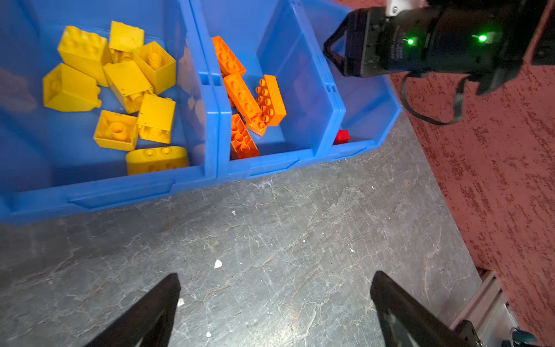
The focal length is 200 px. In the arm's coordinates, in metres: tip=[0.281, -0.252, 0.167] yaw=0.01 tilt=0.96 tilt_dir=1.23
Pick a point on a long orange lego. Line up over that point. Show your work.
Long orange lego: pixel (243, 147)
Spot straight below the gripper: (212, 273)
Gap right in the image ≈ 0.020 m
Gap up in the image ≈ 0.147 m
Image right, in the arm's axes = (cos(yaw), sin(yaw)) = (cos(0.01), sin(0.01)) = (1.000, 0.010)
Image up, in the arm's axes = (-sin(yaw), cos(yaw)) = (-0.010, 1.000)
Move = gap right × image right + gap up × image up = 0.020 × (1.000, 0.010) + 0.147 × (-0.010, 1.000) = (0.019, 0.147) m
Target = tip + move = (0.281, -0.252) + (0.019, 0.147) = (0.300, -0.105) m
Distance to move = √(0.019² + 0.147²) = 0.148 m
Lined up already (within 0.02 m)? 0.148 ≥ 0.02, so no
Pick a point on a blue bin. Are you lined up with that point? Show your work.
Blue bin: pixel (264, 29)
Spot straight below the gripper: (212, 273)
Gap right in the image ≈ 0.033 m
Gap up in the image ≈ 0.342 m
Image right, in the arm's axes = (cos(yaw), sin(yaw)) = (cos(0.01), sin(0.01)) = (1.000, 0.010)
Image up, in the arm's axes = (-sin(yaw), cos(yaw)) = (-0.010, 1.000)
Move = gap right × image right + gap up × image up = 0.033 × (1.000, 0.010) + 0.342 × (-0.010, 1.000) = (0.030, 0.342) m
Target = tip + move = (0.281, -0.252) + (0.030, 0.342) = (0.311, 0.090) m
Distance to move = √(0.030² + 0.342²) = 0.343 m
Lined up (within 0.02 m)? 0.343 ≥ 0.02, so no
